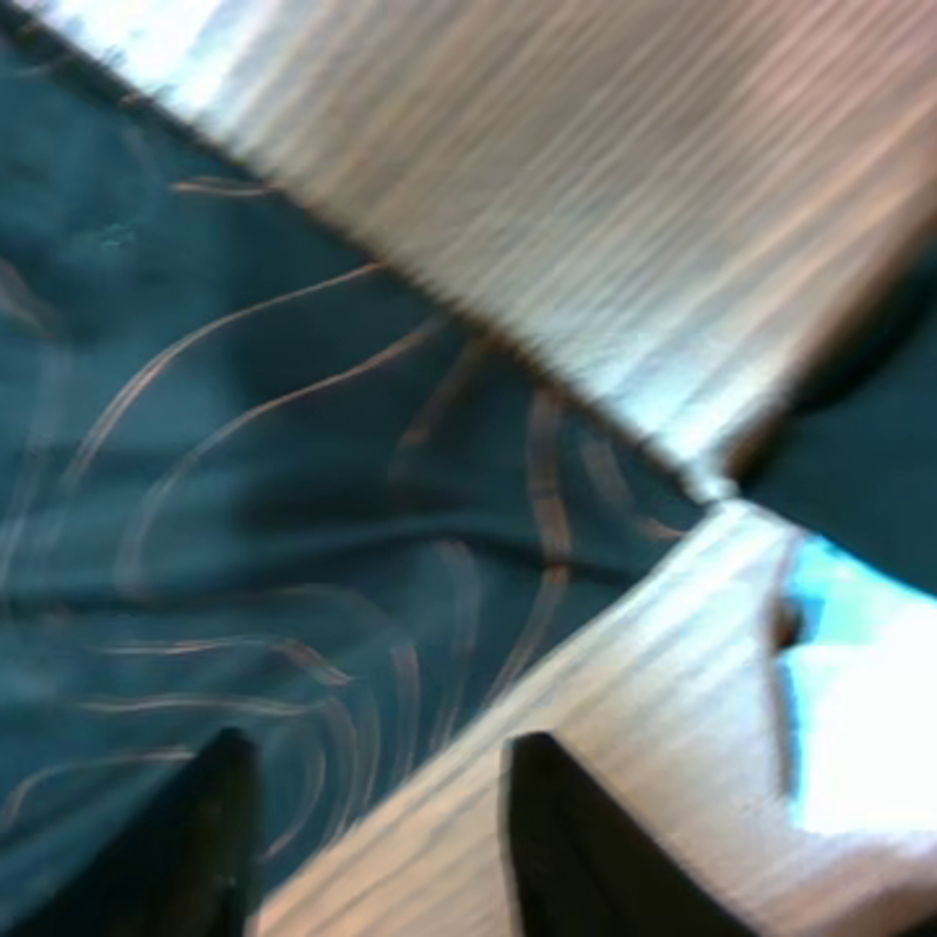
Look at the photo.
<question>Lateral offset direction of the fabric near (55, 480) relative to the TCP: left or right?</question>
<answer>left</answer>
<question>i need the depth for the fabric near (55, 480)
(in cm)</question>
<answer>~16.7 cm</answer>
